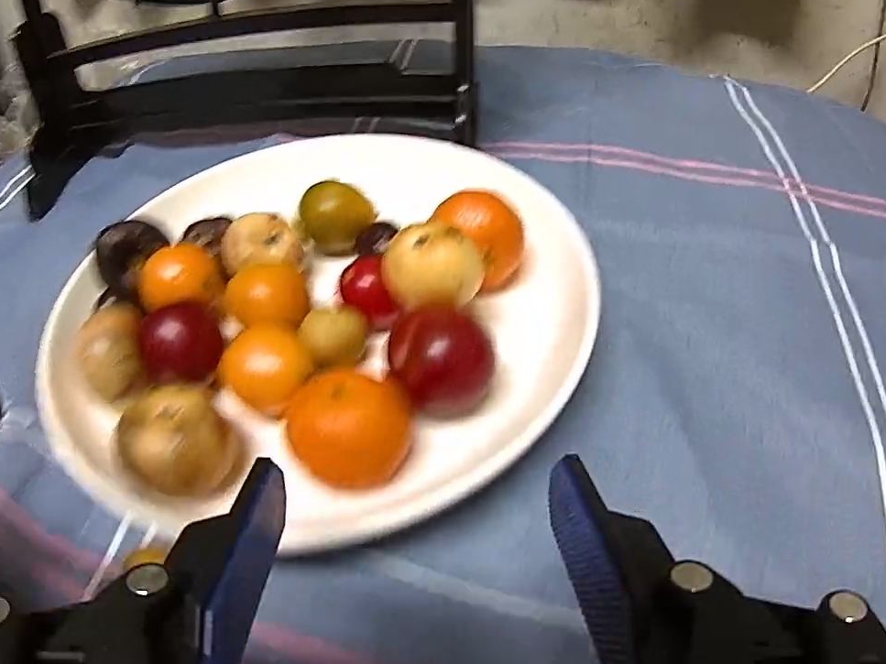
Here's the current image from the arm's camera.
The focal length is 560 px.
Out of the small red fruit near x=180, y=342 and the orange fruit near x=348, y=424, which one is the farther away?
the small red fruit
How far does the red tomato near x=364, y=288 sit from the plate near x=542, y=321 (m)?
around 0.077 m
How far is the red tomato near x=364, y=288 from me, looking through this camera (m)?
around 0.233 m
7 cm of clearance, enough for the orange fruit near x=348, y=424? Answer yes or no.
yes
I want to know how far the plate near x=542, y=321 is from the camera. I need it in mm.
around 235 mm
